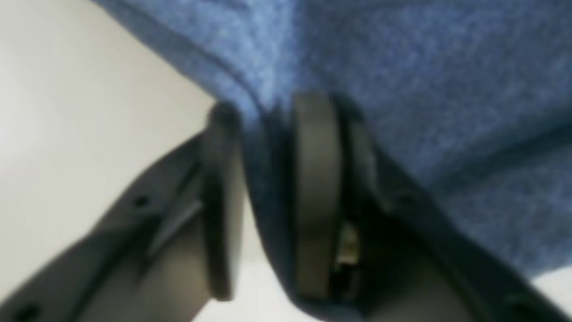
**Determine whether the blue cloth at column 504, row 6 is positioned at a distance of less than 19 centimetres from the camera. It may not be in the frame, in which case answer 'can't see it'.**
Yes

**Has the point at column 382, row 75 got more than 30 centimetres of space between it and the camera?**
No

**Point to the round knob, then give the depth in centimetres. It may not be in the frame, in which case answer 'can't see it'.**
can't see it

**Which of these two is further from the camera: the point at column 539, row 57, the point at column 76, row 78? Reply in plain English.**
When the point at column 539, row 57 and the point at column 76, row 78 are compared by camera distance, the farther is the point at column 76, row 78.

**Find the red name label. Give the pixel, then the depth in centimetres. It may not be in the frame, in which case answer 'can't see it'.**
can't see it

